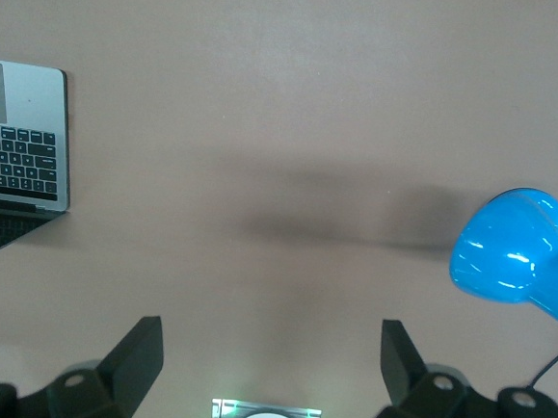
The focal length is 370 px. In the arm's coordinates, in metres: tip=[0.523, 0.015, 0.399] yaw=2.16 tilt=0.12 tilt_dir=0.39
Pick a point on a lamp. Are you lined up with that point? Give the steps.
Lamp: at (511, 253)
Where the gripper would land: (296, 169)
Error right in the picture ≈ 0.200 m
Error up in the picture ≈ -0.039 m
Picture right, in the arm's axes = (cos(yaw), sin(yaw)) = (cos(2.16), sin(2.16)) = (-0.556, 0.831)
Picture up, in the arm's axes = (-sin(yaw), cos(yaw)) = (-0.831, -0.556)
Move = error right * picture right + error up * picture up = 0.200 * (-0.556, 0.831) + (-0.039) * (-0.831, -0.556) = (-0.079, 0.188) m
Goal = tip + move = (0.523, 0.015) + (-0.079, 0.188) = (0.444, 0.203) m
Distance to move = sqrt((-0.079)^2 + 0.188^2) = 0.204 m
Lined up (within 0.02 m)? 0.204 >= 0.02, so no
